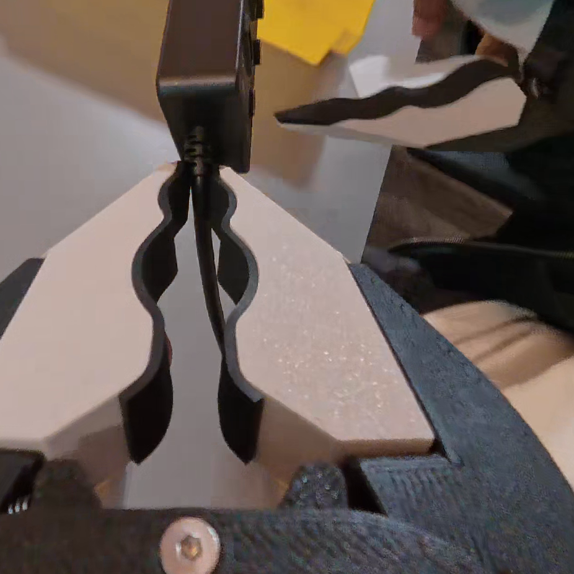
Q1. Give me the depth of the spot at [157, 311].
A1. Roughly 8.4 centimetres.

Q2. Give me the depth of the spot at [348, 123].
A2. Roughly 19.3 centimetres.

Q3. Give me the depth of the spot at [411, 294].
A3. Roughly 46.5 centimetres.

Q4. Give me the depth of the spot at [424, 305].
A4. Roughly 45.2 centimetres.

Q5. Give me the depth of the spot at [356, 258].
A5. Roughly 38.1 centimetres.

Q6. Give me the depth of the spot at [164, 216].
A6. Roughly 10.3 centimetres.

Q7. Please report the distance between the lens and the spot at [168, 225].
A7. Roughly 10.0 centimetres.

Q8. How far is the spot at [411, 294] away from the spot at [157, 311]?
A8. Roughly 40.0 centimetres.

